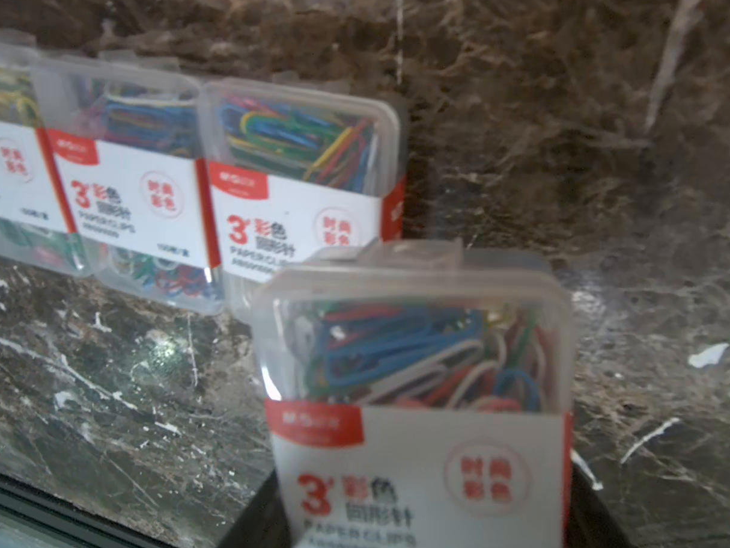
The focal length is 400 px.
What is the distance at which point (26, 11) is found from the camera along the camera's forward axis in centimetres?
14.3

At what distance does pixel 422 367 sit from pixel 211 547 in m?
0.300

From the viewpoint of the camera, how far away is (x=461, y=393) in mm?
62

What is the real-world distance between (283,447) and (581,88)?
98 mm

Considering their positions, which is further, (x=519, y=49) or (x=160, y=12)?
(x=160, y=12)

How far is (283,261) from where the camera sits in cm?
11.8

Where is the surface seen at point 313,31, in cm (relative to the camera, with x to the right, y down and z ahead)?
(-1.3, -6.2, 10.9)

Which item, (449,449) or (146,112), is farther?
(146,112)

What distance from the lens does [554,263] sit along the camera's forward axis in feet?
0.368

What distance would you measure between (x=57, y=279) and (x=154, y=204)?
0.390ft

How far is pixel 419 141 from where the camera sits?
0.111 m

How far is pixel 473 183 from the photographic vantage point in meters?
0.110

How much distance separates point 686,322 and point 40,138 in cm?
19.7

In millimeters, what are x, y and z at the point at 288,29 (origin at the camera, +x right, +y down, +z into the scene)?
(-21, -63, 112)

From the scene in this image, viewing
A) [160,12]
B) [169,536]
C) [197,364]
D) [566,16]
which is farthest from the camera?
[169,536]

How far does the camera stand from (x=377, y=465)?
0.069 m

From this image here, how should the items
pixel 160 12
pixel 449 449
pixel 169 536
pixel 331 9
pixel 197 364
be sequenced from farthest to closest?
pixel 169 536, pixel 197 364, pixel 160 12, pixel 331 9, pixel 449 449

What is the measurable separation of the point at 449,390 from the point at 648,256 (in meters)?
0.079

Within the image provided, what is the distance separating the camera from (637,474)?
0.455 ft

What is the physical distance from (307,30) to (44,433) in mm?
309

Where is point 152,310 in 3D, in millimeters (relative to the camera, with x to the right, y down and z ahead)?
(-92, 14, 196)

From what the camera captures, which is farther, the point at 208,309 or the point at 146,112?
the point at 208,309

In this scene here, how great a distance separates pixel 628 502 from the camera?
0.480 feet
